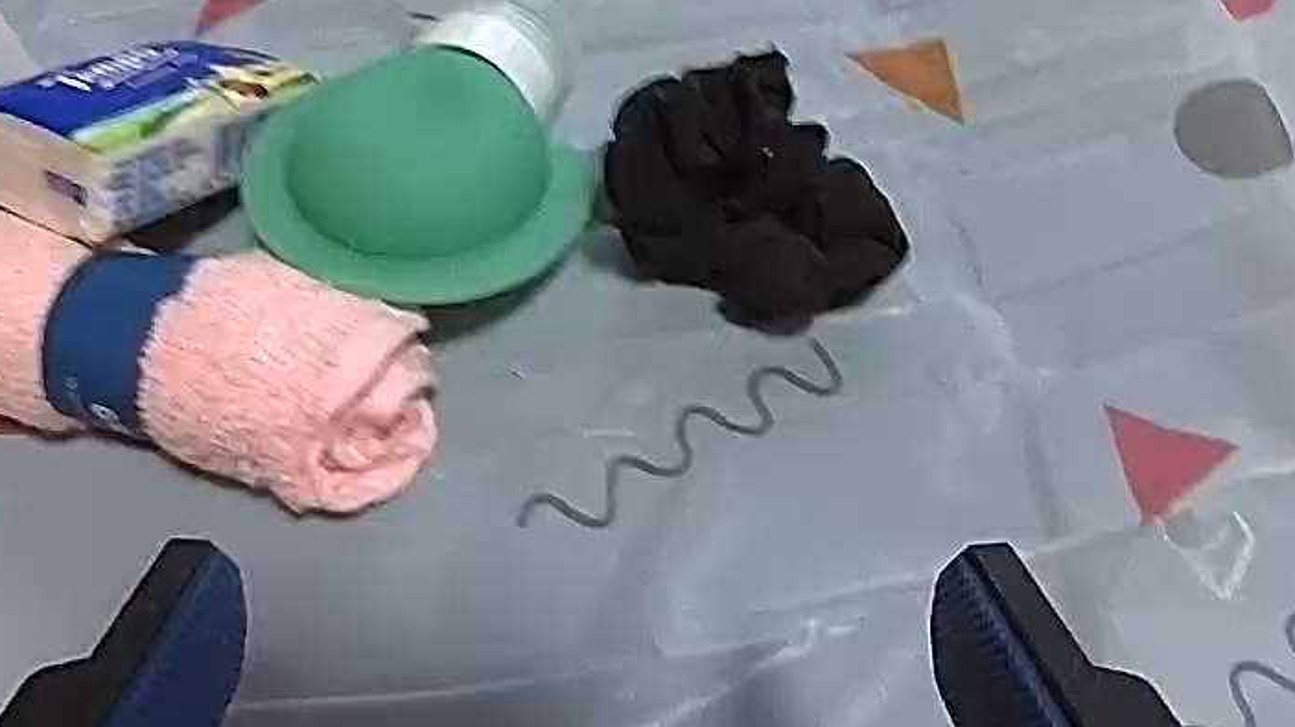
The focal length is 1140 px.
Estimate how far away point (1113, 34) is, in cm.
25.8
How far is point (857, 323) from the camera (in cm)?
22.9
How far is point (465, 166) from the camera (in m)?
0.231
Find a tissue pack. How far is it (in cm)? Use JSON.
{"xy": [135, 146], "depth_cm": 23.0}
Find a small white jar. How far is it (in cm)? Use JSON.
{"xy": [513, 35], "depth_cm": 25.8}
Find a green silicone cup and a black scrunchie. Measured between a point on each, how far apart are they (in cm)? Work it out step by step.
Green silicone cup: at (420, 173), depth ≈ 23.0 cm
Black scrunchie: at (752, 192), depth ≈ 23.2 cm
Difference in the image plane ≈ 6.8 cm
Depth difference = 23.2 - 23.0 = 0.2 cm
Distance = √(difference in the image plane² + depth difference²) = √(6.8² + 0.2²) = 6.8 cm
